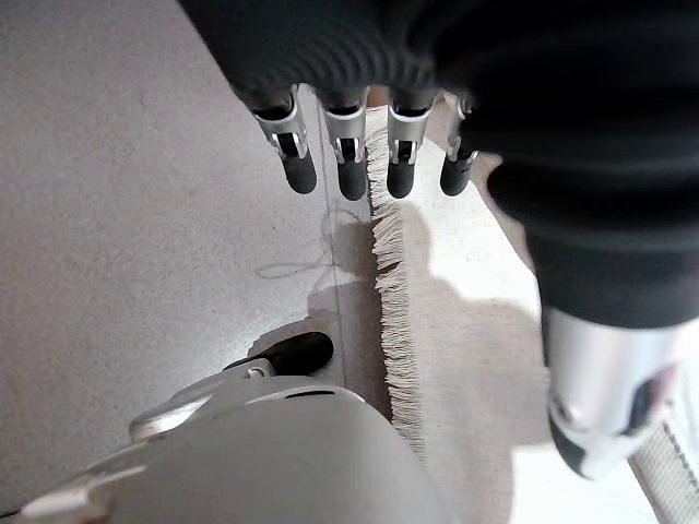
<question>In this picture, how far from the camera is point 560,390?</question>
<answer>0.088m</answer>
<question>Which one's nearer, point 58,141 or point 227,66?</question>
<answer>point 227,66</answer>
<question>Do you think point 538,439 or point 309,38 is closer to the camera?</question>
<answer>point 309,38</answer>
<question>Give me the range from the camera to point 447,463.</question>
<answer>0.356m</answer>
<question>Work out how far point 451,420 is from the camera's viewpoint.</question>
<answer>0.357m</answer>
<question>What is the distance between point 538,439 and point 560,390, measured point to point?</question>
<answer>0.282m</answer>
